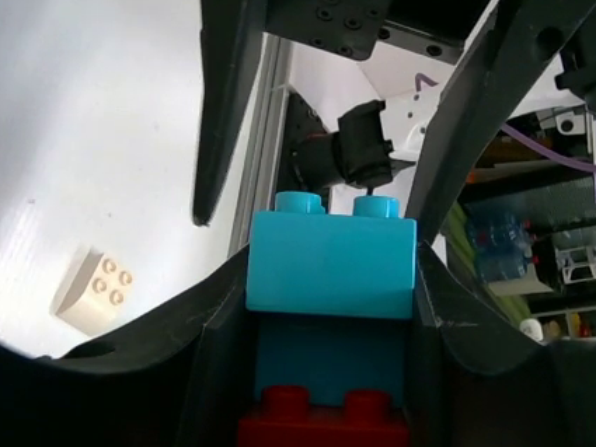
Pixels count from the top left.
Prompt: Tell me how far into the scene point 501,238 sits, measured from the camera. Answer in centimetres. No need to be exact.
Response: 418

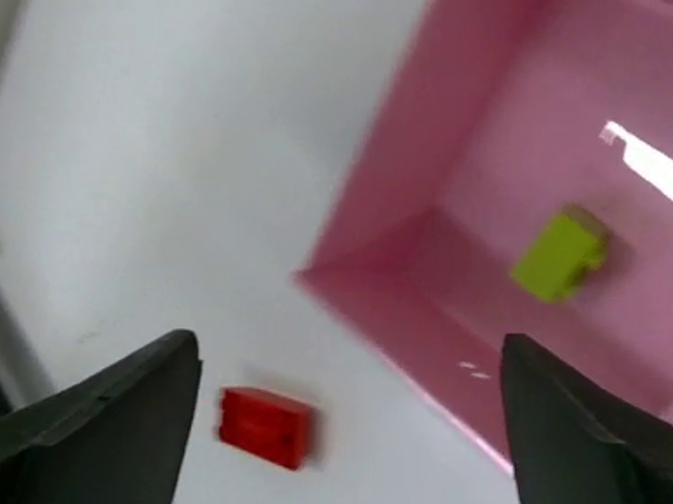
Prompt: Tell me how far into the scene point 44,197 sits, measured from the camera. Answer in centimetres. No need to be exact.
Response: 59

